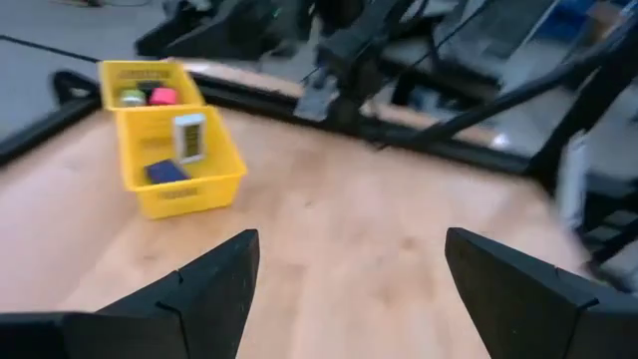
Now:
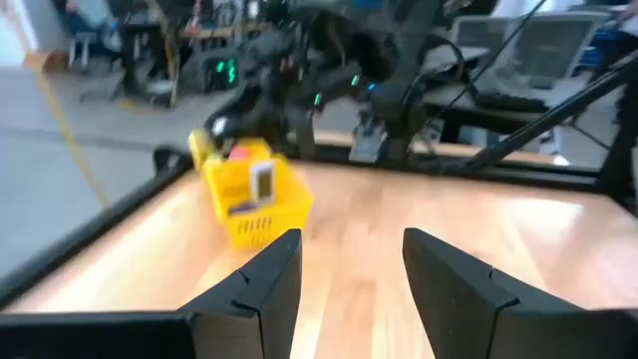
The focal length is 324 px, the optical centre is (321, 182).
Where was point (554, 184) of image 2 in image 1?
[493, 167]
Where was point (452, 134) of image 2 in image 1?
[403, 94]
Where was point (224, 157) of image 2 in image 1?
[145, 97]
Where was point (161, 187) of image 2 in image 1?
[60, 128]
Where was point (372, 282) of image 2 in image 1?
[303, 265]
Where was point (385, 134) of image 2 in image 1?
[337, 90]
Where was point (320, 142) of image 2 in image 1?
[263, 89]
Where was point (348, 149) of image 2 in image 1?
[293, 102]
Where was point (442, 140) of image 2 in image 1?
[392, 101]
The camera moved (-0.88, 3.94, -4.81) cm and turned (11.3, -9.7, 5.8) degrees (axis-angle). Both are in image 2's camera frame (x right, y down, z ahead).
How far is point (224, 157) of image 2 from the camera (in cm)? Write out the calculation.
Same point in image 1: (145, 97)
Lens distortion: small
Without the rotation = (145, 97) rotated by (-11.3, 9.7, -5.8) degrees = (210, 180)
Parallax in y = 180 - 157 = 23 px
Pixels from centre = 180 - 182 = -2 px
Depth = (focal length * move down - pixels from centre * move ahead) / parallax = (324 * 3.94 - (-2) * (-4.81)) / 23 = (1276.56 - 9.62) / 23 = 1266.94 / 23 = 55.1 cm
